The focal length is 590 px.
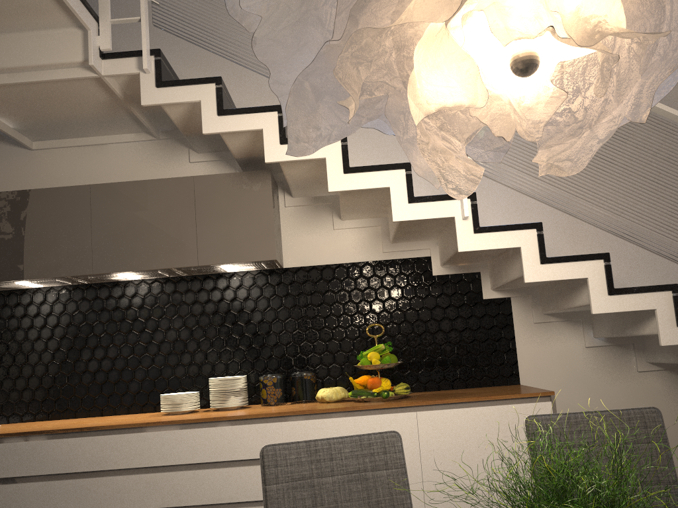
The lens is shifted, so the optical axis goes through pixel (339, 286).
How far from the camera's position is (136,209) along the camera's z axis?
132 inches

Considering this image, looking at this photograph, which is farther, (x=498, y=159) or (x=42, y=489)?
(x=42, y=489)

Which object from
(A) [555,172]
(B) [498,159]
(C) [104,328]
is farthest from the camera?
(C) [104,328]

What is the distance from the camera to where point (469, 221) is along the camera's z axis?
2770 mm

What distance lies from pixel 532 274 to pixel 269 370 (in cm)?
167

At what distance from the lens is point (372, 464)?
1735mm

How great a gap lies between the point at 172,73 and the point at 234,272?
121 cm

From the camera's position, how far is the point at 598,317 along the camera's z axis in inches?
137

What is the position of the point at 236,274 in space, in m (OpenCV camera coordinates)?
(-0.64, -0.08, 3.65)

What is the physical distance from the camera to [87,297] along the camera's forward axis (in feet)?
12.0

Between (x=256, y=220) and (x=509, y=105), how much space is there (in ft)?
7.43

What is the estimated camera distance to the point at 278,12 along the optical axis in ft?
3.43

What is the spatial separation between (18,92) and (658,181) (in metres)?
3.25

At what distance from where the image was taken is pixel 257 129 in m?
2.85

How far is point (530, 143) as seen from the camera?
2.75m

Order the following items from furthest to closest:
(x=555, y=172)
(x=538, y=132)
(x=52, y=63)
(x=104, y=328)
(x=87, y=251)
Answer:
(x=104, y=328)
(x=87, y=251)
(x=52, y=63)
(x=538, y=132)
(x=555, y=172)

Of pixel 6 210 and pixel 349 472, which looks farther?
pixel 6 210

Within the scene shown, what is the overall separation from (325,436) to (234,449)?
0.46 meters

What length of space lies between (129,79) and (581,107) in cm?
255

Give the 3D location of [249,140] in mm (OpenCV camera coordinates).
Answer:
(-478, -776, 3122)

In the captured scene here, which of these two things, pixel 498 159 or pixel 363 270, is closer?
pixel 498 159

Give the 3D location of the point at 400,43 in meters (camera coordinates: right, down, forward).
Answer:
(0.13, -0.50, 1.20)

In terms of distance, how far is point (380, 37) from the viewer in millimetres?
1109
